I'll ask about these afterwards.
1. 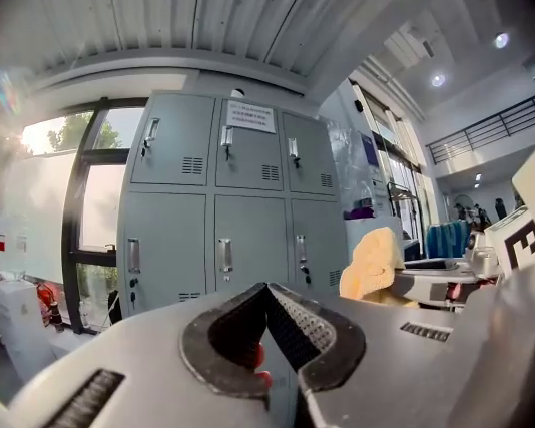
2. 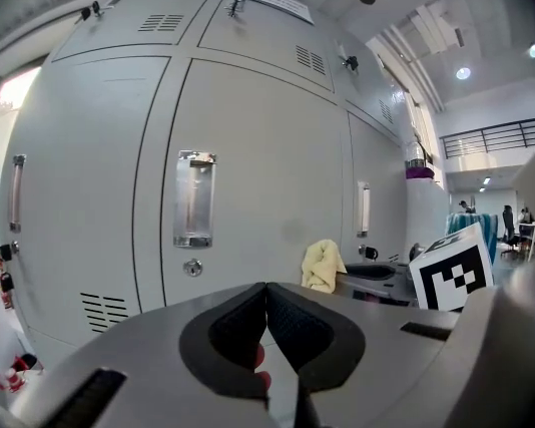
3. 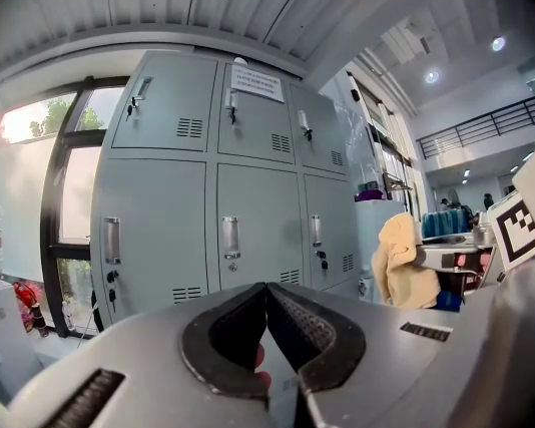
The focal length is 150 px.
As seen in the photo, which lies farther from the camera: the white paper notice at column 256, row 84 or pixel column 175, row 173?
The white paper notice at column 256, row 84
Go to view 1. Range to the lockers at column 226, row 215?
Around 49.1 cm
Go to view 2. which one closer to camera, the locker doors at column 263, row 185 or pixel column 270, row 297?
Pixel column 270, row 297
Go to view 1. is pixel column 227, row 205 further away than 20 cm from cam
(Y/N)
Y
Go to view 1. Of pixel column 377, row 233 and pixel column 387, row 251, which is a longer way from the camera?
Pixel column 377, row 233
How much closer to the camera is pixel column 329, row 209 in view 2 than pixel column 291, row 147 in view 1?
41.8 cm
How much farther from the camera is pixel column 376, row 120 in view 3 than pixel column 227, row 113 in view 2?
270.4 cm
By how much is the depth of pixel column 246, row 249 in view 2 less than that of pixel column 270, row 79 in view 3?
32.9 cm
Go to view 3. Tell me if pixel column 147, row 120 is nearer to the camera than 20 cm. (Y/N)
N
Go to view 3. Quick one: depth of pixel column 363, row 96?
Around 282.5 cm
